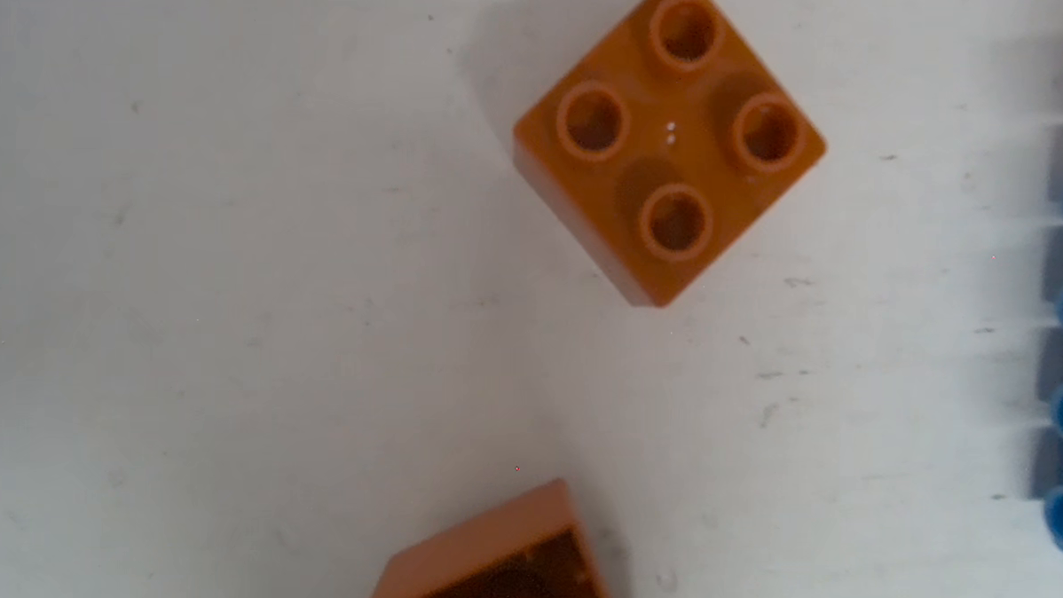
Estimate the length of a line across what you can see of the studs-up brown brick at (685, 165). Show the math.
True size ≈ 3.2 cm
Opposite edges: (583, 57), (746, 229)
Size in the image = √((746 - 583)² + (229 - 57)²) = 237 px
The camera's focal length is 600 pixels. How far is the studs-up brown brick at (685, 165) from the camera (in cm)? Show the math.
Distance from the camera = focal length · true size / size in the image = 600 · 3.2 / 237 = 8.1 cm
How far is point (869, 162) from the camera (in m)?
0.100
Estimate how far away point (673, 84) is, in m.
0.082
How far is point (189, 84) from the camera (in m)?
0.099
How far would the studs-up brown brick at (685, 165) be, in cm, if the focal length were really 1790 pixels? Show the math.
Distance from the camera = focal length · true size / size in the image = 1790 · 3.2 / 237 = 24.2 cm
